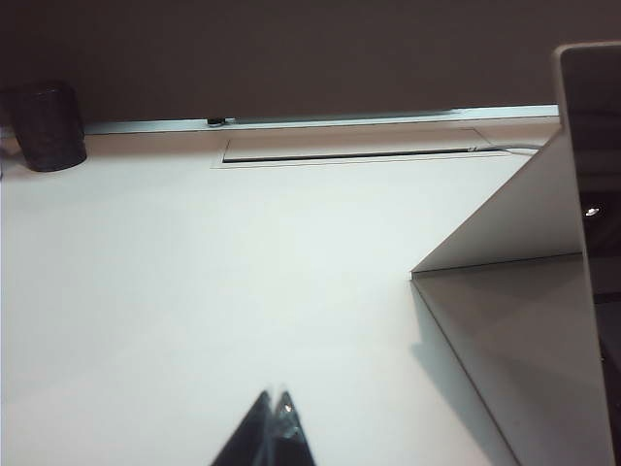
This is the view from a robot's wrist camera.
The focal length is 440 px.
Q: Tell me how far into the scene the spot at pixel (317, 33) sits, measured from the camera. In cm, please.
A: 62.7 centimeters.
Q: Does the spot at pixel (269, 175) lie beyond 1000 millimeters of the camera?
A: Nope.
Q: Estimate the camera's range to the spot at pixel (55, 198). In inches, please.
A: 20.0 inches.
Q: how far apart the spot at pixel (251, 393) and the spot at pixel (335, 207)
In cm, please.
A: 24.5 centimeters.
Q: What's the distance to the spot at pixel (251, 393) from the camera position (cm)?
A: 26.9 centimeters.
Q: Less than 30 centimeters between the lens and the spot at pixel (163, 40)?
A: Nope.
